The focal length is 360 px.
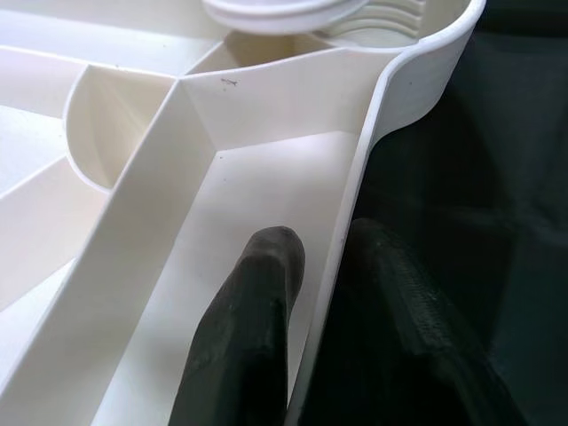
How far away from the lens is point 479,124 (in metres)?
0.129

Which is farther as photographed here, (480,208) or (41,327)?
(480,208)

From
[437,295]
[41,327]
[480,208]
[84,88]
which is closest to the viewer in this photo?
[437,295]

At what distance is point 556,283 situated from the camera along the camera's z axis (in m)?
0.101

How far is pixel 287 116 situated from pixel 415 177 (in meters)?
0.053

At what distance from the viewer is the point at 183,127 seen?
0.136 m

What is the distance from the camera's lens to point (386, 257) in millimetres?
71

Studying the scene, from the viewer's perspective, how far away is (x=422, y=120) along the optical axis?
135 mm

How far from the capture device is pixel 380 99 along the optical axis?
0.092 metres

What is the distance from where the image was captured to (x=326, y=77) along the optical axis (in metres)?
0.117

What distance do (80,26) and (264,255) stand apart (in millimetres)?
207

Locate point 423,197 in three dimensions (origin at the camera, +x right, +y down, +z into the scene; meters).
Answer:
(0.046, -0.005, 0.121)

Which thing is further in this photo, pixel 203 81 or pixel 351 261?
pixel 203 81

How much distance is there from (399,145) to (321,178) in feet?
0.104

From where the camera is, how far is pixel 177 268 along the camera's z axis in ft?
0.434

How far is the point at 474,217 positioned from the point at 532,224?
0.017 meters

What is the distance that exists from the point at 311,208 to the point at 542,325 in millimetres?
77

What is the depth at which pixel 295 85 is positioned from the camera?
0.123 m

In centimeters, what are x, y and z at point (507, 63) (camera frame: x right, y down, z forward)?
(8.6, -5.8, 14.0)

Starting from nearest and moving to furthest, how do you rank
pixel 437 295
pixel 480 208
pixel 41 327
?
pixel 437 295, pixel 41 327, pixel 480 208

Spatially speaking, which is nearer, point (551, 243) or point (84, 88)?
point (551, 243)

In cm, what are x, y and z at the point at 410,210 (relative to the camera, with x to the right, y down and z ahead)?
(4.1, 0.0, 12.0)
